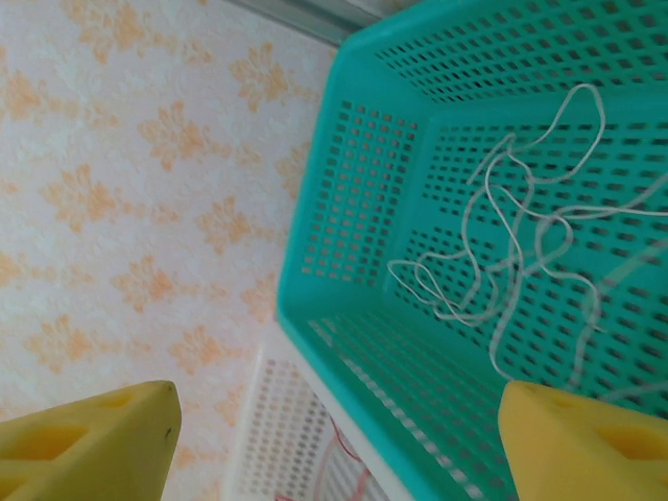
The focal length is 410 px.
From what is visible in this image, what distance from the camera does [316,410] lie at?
44.9cm

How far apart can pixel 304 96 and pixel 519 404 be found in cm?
36.1

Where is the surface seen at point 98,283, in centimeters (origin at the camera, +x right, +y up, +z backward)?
(-22.1, -3.3, -37.3)

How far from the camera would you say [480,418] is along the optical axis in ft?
0.81

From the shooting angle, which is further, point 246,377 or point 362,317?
point 246,377

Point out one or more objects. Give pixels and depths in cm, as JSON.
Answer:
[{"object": "teal basket", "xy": [344, 210], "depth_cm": 39.2}]

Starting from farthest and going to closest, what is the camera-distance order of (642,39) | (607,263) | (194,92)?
(194,92) > (607,263) > (642,39)

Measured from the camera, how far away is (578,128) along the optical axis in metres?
0.26

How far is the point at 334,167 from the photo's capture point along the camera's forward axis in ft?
1.25

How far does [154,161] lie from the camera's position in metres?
0.36

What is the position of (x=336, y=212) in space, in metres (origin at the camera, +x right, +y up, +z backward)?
(-0.002, 0.033, -0.390)

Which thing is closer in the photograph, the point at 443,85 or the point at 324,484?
the point at 443,85

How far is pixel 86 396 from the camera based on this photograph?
0.40 metres

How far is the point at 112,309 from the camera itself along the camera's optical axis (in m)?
0.39

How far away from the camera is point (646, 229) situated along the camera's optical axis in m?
0.22

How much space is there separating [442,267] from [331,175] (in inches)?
5.19

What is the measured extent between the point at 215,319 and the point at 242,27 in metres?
0.28

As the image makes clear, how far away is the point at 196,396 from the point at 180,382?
2.8cm
